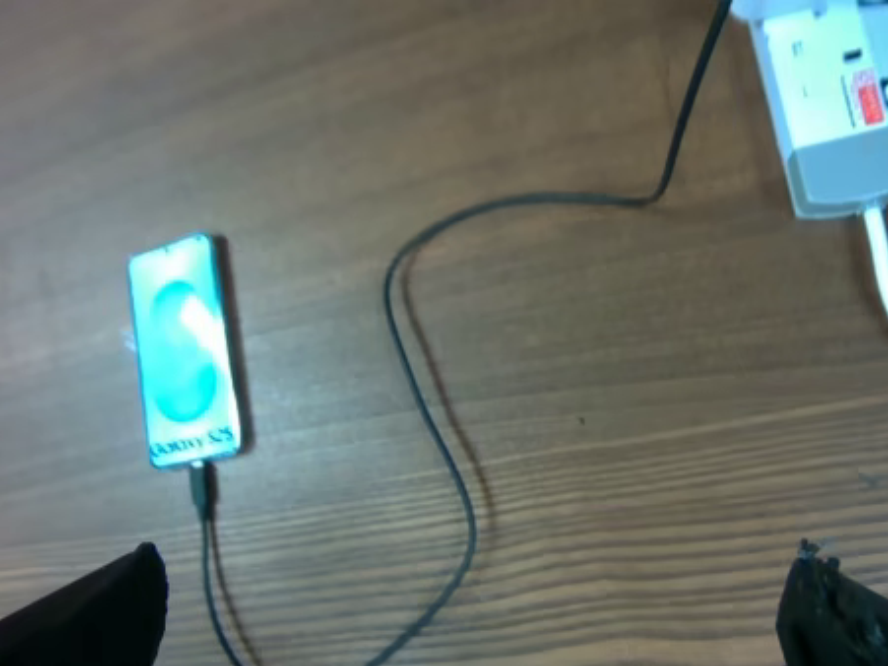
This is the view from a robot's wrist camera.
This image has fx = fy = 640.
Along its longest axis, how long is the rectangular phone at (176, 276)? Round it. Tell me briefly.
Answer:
Looks like 0.14 m.
